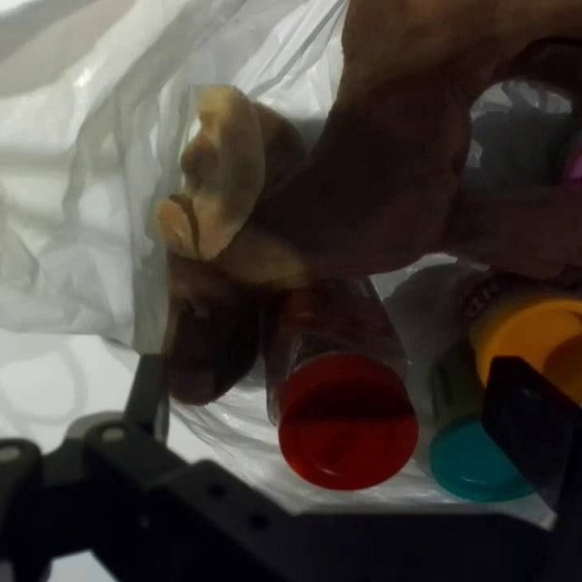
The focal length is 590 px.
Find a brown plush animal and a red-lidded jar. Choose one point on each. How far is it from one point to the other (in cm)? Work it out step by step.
Brown plush animal: at (364, 207), depth ≈ 20.3 cm
Red-lidded jar: at (342, 415), depth ≈ 18.7 cm
Gap in the image plane ≈ 6.9 cm
Depth gap = 20.3 - 18.7 = 1.6 cm
Distance = √(gap in the image plane² + depth gap²) = √(6.9² + 1.6²) = 7.1 cm
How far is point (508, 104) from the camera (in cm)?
24.0
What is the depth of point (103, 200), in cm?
17.9
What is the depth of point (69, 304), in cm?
18.9
